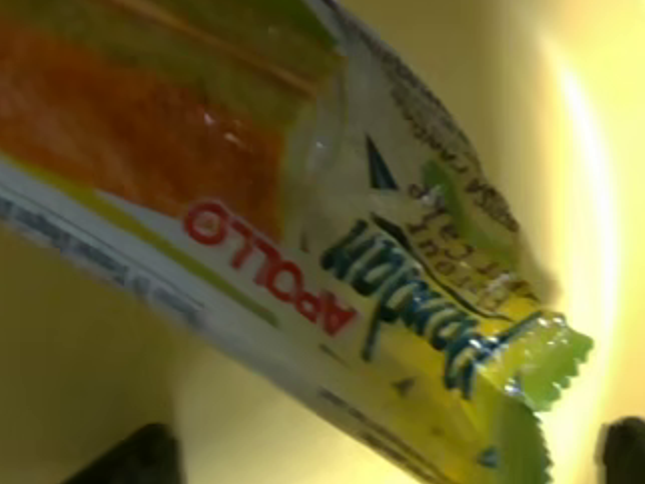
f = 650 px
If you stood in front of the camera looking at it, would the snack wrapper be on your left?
no
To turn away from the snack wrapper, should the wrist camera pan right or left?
right
